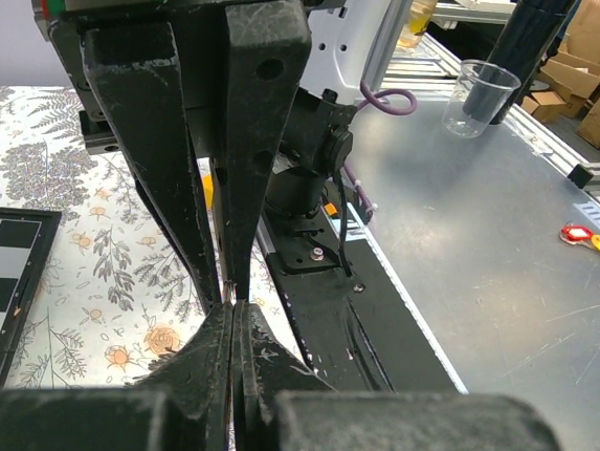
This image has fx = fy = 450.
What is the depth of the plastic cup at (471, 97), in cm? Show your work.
Physical size ≈ 7.5 cm
Edges: (452, 91), (500, 108)
Size in pixels = √((500 − 452)² + (108 − 91)²) = 51 px
Distance from the camera = focal length × physical size / size in pixels = 450 × 7.5 / 51 = 66.2 cm
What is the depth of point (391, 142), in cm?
66.3
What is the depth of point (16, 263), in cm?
38.7
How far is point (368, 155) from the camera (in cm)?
62.6
